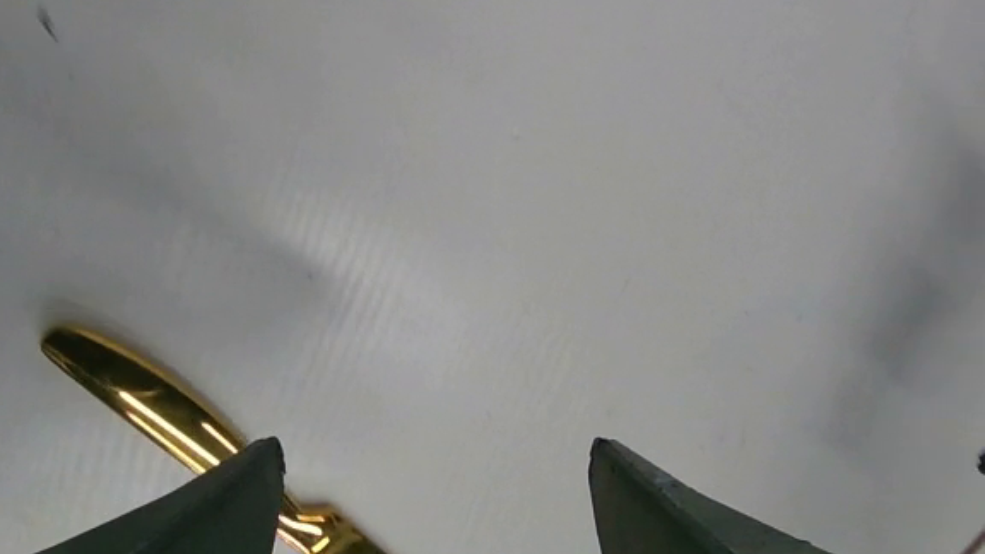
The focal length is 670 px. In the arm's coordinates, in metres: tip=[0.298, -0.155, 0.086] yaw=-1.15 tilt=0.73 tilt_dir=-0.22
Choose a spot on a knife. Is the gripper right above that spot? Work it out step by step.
Knife: pixel (173, 419)
Going straight down, the gripper lands at: (325, 361)
Offset right in the picture ≈ -0.047 m
Offset up in the picture ≈ -0.010 m
Picture right, in the arm's axes = (cos(yaw), sin(yaw)) = (cos(-1.15), sin(-1.15)) = (0.408, -0.913)
Picture up, in the arm's axes = (-sin(yaw), cos(yaw)) = (0.913, 0.408)
Move = offset right · picture right + offset up · picture up = -0.047 · (0.408, -0.913) + (-0.010) · (0.913, 0.408) = (-0.028, 0.039) m
Goal = tip + move = (0.298, -0.155) + (-0.028, 0.039) = (0.270, -0.116) m
Length of the move = √((-0.028)² + 0.039²) = 0.048 m
Lined up (within 0.02 m)? 0.048 ≥ 0.02, so no
